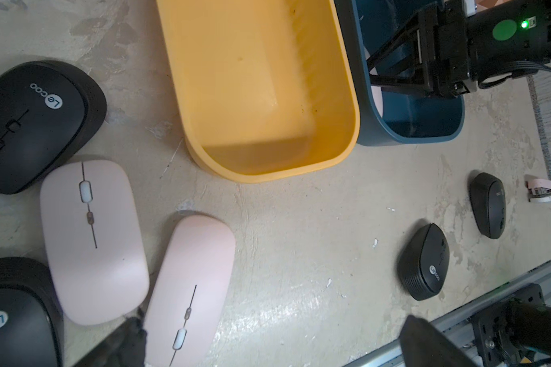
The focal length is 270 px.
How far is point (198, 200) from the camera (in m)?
0.242
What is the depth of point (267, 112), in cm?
27.9
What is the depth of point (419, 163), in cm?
38.2
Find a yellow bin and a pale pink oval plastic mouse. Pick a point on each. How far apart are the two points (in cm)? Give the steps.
Yellow bin: pixel (258, 60), depth ~ 28.3 cm
Pale pink oval plastic mouse: pixel (183, 313), depth ~ 20.9 cm
Offset across the image ~ 22.1 cm
Depth offset = 28.3 - 20.9 = 7.4 cm
Total distance = sqrt(offset across the image**2 + depth offset**2) = sqrt(22.1**2 + 7.4**2) = 23.3 cm
